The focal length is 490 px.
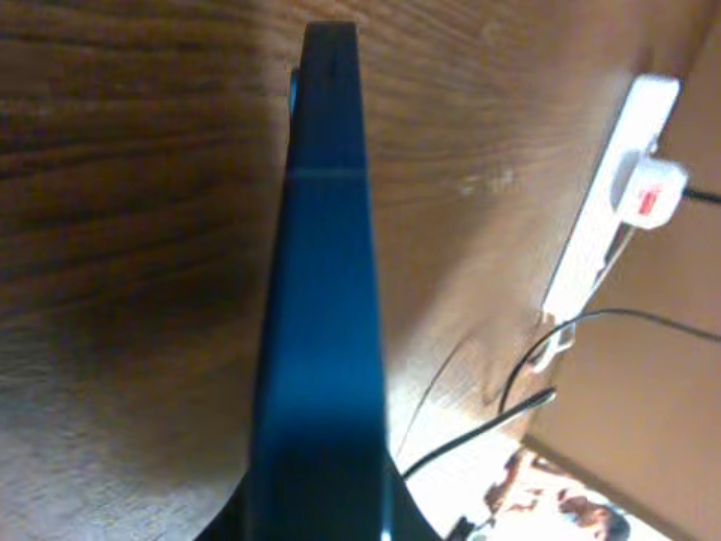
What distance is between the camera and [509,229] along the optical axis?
26.8cm

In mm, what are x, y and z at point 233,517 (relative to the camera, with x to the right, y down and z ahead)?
(-16, 31, 61)

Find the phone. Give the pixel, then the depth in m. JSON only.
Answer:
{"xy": [323, 301], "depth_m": 0.052}

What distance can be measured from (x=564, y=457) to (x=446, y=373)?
0.69 meters

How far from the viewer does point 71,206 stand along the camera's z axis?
7.3 cm

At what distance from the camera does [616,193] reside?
39.3cm

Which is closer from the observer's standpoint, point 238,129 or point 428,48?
point 238,129

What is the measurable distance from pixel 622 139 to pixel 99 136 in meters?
0.41

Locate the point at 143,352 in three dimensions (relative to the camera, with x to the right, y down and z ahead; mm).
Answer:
(-44, 17, 96)

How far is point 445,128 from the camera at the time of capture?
0.534 feet

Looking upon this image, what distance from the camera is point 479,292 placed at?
10.71 inches

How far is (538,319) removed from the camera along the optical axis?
464mm

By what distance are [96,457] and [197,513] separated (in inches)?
1.90

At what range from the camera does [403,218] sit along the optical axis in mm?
164

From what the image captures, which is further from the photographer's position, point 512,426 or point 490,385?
point 512,426

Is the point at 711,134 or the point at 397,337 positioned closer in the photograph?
the point at 397,337

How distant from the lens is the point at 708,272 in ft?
2.31

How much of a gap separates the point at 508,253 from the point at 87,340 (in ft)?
0.79

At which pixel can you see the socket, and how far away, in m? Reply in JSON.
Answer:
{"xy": [601, 218], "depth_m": 0.407}
